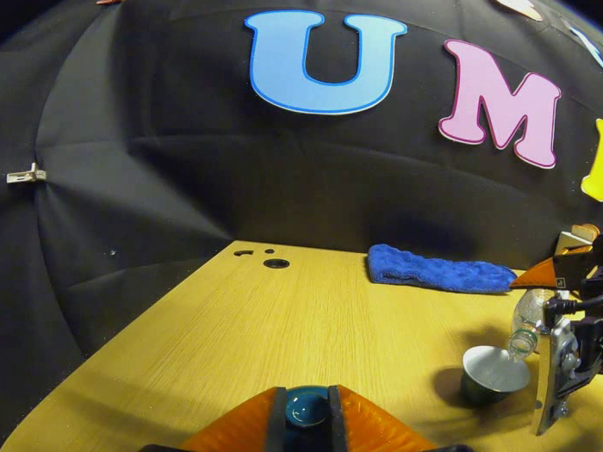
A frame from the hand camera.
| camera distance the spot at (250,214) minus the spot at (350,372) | 40.5cm |
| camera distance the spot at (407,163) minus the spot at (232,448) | 48.3cm |
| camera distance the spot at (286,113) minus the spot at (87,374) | 34.8cm |
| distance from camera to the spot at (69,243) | 45.0cm |
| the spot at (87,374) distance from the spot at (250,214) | 52.1cm |
